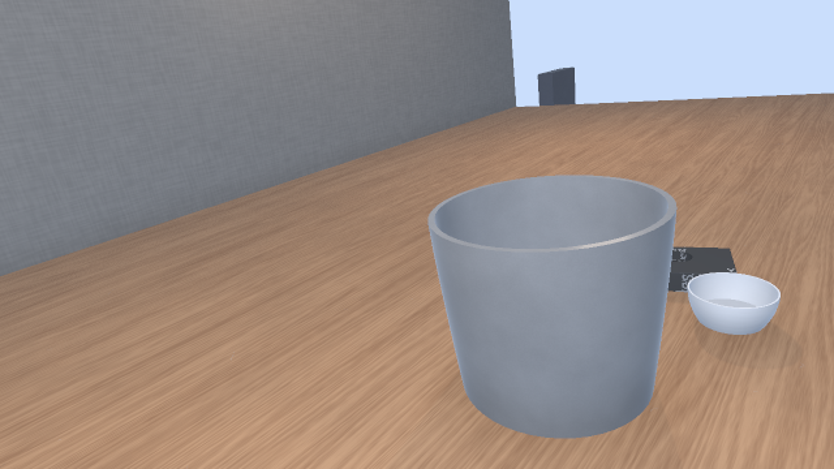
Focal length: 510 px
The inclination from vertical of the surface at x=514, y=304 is 4°.
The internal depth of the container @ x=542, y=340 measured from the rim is 11.0 cm.
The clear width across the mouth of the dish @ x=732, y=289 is 5.4 cm.
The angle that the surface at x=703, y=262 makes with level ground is 0°.
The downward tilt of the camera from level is 20°.
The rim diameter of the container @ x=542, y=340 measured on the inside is 13.2 cm.
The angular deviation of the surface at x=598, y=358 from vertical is 5°.
